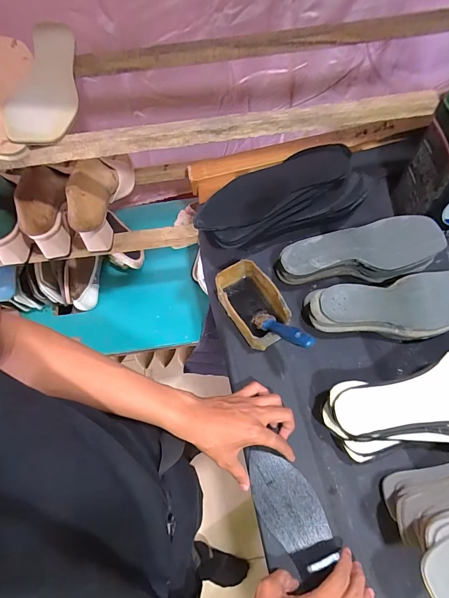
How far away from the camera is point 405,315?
49.0 cm

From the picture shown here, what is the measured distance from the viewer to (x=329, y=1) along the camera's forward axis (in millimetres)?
788

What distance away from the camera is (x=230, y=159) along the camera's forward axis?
0.674m

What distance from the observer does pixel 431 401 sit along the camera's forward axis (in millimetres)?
406

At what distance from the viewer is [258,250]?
0.600 metres

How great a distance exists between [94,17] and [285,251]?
0.680 metres

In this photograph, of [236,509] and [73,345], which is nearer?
[73,345]

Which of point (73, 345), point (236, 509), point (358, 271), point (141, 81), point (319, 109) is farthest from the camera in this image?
point (236, 509)

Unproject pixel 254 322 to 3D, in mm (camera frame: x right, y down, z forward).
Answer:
(46, 38, 518)

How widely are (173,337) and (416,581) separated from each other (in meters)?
0.632

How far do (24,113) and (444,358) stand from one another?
25.94 inches

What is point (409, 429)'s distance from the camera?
0.401 metres

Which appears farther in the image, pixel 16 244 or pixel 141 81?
pixel 141 81

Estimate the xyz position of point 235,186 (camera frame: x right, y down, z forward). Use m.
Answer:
(0.019, -0.174, 0.546)

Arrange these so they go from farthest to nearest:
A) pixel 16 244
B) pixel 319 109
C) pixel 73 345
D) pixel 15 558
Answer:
pixel 16 244 → pixel 319 109 → pixel 73 345 → pixel 15 558

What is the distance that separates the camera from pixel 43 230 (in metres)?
0.599

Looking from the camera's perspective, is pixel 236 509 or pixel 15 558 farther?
pixel 236 509

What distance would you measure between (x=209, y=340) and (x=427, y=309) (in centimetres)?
47.8

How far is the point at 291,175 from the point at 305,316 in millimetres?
222

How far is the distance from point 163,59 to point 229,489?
1.223m

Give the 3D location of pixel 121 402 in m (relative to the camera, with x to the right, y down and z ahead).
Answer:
(-0.126, 0.128, 0.402)

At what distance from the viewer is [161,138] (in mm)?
485

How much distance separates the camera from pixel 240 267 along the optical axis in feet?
1.744
